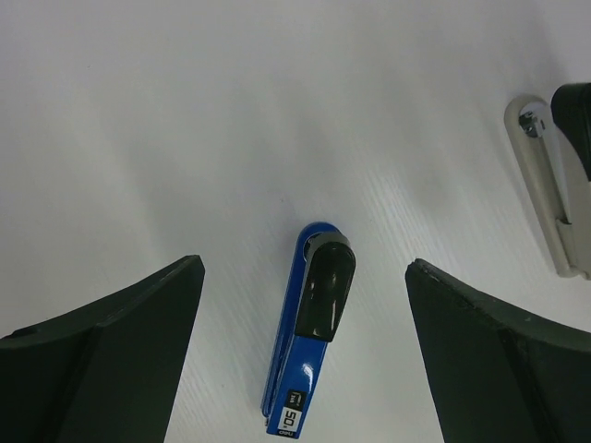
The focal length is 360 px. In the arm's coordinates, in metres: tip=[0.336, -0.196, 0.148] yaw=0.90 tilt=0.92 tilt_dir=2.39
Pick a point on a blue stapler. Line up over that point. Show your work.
Blue stapler: at (323, 267)
Where the gripper would land: (285, 255)
Error right in the picture ≈ 0.019 m
Error up in the picture ≈ -0.005 m
Picture right, in the arm's axes = (cos(yaw), sin(yaw)) = (cos(0.90), sin(0.90)) = (0.622, 0.783)
Picture up, in the arm's axes = (-sin(yaw), cos(yaw)) = (-0.783, 0.622)
Move = error right × picture right + error up × picture up = 0.019 × (0.622, 0.783) + (-0.005) × (-0.783, 0.622) = (0.016, 0.012) m
Target = tip + move = (0.336, -0.196) + (0.016, 0.012) = (0.352, -0.184) m
Length of the move = √(0.016² + 0.012²) = 0.02000 m
Lined up already (within 0.02 m)? 0.02000 ≥ 0.02, so no
